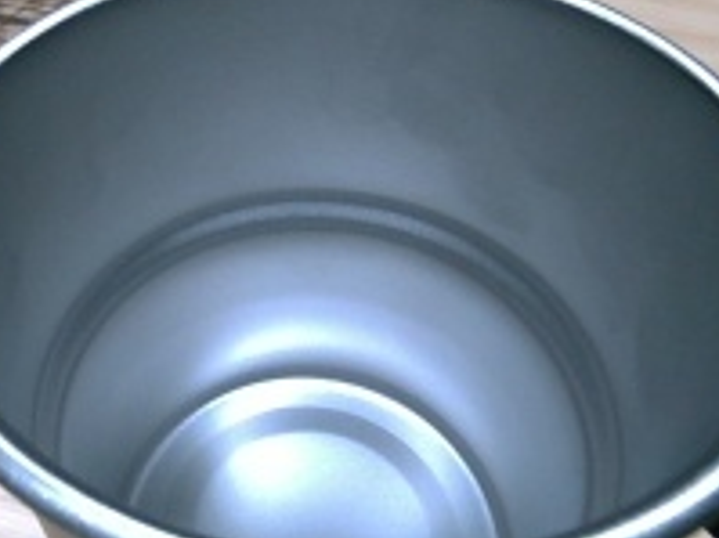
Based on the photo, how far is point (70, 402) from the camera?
0.094 metres

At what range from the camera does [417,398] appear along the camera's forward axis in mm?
124

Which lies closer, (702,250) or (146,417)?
(702,250)

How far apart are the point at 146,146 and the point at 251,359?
4.2cm

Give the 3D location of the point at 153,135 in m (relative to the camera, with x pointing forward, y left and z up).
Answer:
(0.094, 0.025, 0.016)

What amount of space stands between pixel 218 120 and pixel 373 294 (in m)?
0.037

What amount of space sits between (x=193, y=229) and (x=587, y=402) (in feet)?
0.177

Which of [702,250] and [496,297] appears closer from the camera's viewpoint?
[702,250]

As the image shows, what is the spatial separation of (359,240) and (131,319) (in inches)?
1.35

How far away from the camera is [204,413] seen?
12.0 centimetres

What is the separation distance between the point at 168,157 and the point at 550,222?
0.048 meters

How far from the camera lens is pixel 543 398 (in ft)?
0.344

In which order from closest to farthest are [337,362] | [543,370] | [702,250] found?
[702,250] → [543,370] → [337,362]

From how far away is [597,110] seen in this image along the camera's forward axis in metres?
0.091

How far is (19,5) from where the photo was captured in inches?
12.41

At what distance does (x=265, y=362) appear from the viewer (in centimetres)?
12.4

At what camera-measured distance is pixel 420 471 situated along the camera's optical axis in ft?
0.389

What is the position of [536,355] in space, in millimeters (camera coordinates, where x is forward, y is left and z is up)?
(105, -22, -11)

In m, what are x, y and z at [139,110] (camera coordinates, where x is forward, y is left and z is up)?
(0.091, 0.026, 0.019)

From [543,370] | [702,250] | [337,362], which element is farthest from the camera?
[337,362]

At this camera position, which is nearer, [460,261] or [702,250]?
[702,250]

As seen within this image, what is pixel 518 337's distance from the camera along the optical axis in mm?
107
